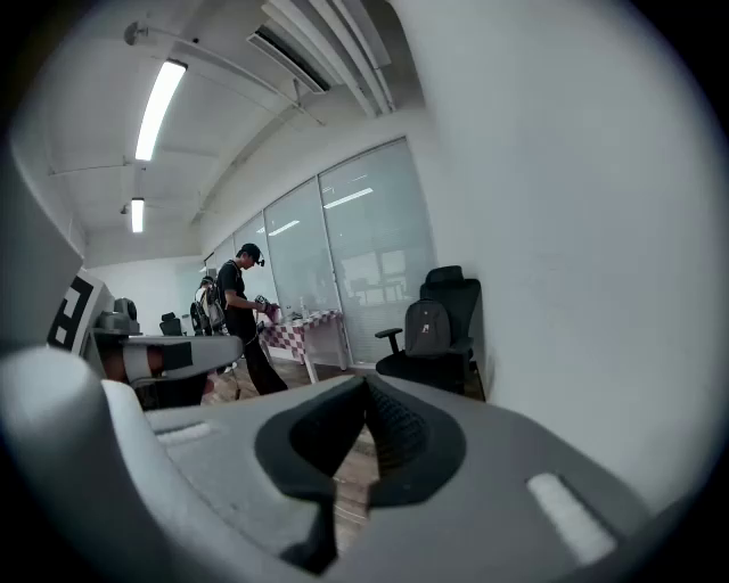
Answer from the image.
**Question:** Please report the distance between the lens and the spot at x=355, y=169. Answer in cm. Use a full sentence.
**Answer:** In this image, the depth of the spot at x=355, y=169 is roughly 162.5cm.

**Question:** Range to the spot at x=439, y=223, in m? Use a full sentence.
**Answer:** Relative to the camera, the spot at x=439, y=223 sits at a depth of 1.394m.

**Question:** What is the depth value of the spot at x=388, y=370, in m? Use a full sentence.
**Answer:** The distance from the camera to the spot at x=388, y=370 is 1.081m.

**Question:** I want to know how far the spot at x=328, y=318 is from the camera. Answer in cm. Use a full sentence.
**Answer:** The spot at x=328, y=318 lies at roughly 188.1cm from the camera.

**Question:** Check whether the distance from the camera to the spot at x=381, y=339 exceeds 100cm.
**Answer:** Yes.

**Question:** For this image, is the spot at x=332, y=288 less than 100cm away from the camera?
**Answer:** No.

